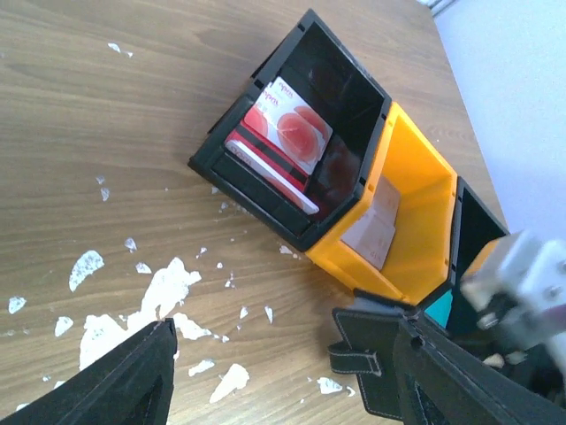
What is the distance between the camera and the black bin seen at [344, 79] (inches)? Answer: That's 13.6 in.
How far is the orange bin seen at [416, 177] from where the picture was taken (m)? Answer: About 0.405 m.
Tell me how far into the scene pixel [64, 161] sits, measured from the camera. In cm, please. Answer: About 23.0 cm.
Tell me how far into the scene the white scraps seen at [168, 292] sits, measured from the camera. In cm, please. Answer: That's 24.6 cm.
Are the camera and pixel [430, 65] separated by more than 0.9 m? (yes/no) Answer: no
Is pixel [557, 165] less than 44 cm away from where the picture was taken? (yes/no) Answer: no
